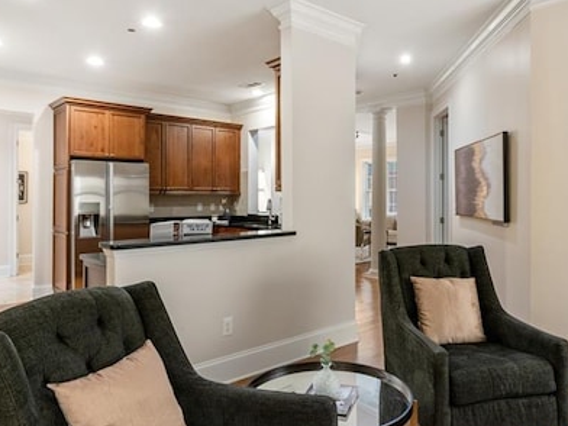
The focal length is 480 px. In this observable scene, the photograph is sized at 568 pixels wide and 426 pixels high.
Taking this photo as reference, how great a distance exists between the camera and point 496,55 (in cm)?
398

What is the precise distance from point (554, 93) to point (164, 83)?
4.64 meters

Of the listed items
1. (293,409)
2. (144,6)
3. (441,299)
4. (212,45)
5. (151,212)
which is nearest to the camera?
(293,409)

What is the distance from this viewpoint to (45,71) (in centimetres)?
568

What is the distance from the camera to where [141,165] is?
6063 millimetres

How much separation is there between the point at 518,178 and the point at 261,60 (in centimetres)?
289

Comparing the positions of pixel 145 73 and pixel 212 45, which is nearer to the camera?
pixel 212 45

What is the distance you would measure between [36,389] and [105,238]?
467 cm

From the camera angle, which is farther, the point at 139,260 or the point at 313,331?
the point at 313,331

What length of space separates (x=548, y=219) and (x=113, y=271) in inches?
112

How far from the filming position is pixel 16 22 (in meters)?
4.11

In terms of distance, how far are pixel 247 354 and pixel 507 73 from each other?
9.71 ft

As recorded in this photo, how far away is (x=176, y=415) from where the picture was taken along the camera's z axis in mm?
1489

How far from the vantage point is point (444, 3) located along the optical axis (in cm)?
354

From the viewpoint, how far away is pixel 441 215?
6.51 m

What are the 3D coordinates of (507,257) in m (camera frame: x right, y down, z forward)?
(1.81, 0.36, 3.76)

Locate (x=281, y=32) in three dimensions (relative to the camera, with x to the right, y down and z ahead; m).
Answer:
(-0.01, -1.37, 3.67)

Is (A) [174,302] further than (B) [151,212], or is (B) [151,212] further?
(B) [151,212]

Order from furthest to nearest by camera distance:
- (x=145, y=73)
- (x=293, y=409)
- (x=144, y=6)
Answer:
(x=145, y=73) > (x=144, y=6) > (x=293, y=409)

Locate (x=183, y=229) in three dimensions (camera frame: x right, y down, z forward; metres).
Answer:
(-0.99, 0.17, 4.89)

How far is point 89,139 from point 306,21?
3202 mm

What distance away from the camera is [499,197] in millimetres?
3769

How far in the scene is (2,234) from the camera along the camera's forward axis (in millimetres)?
7895
